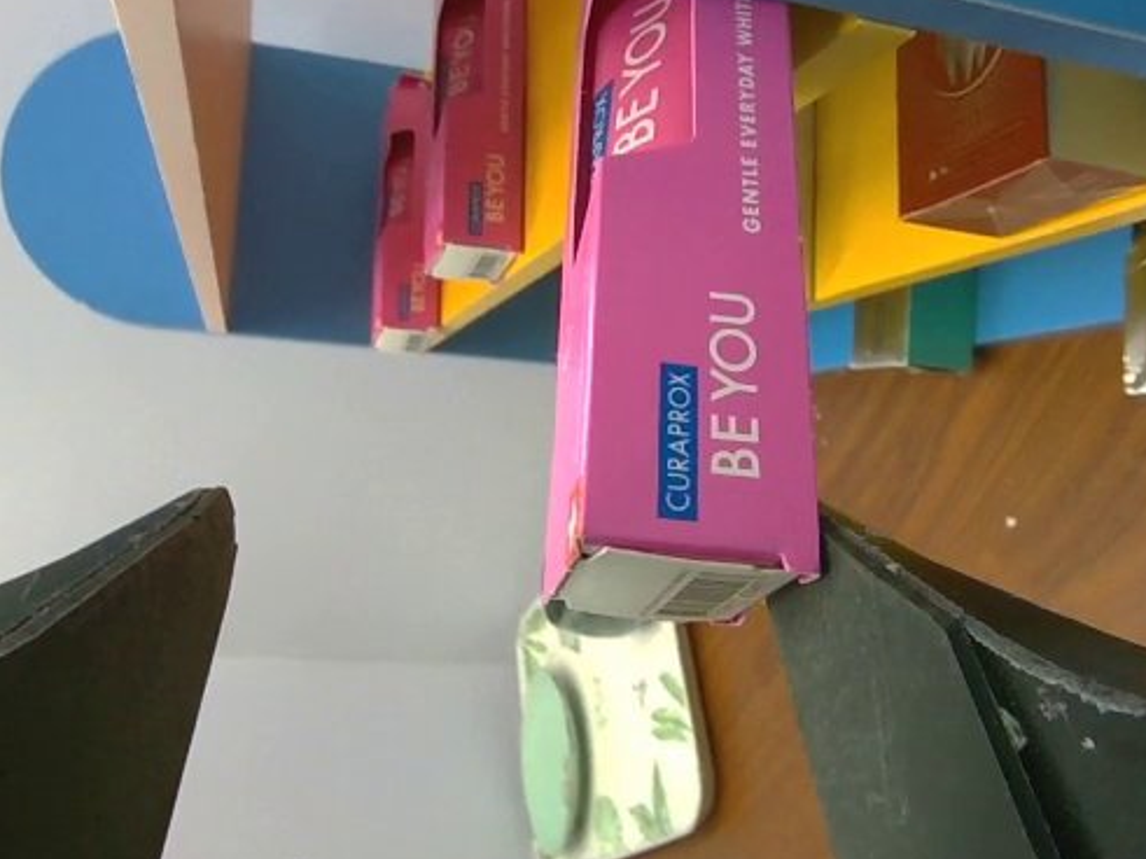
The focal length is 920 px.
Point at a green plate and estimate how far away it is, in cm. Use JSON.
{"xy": [551, 729], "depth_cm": 105.2}
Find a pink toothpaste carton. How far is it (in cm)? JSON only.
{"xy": [685, 479], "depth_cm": 12.1}
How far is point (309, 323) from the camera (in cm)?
60.9
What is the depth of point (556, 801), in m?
1.016
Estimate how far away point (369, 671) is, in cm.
120.4
